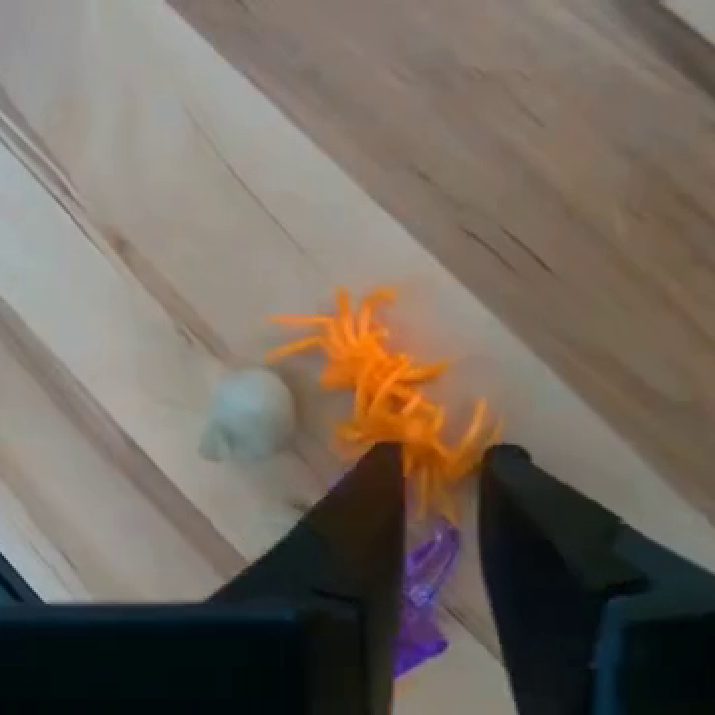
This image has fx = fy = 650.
Query: Give me the depth of the orange spider. No need to be exact.
Result: Roughly 108 millimeters from the viewpoint.
Query: Hey, how wide's the pale skull? No need to be exact.
Result: Around 17 millimeters, I'd say.
Query: In this picture, how far from the camera is the purple trinket? No need to be exact.
Result: Around 120 millimeters.
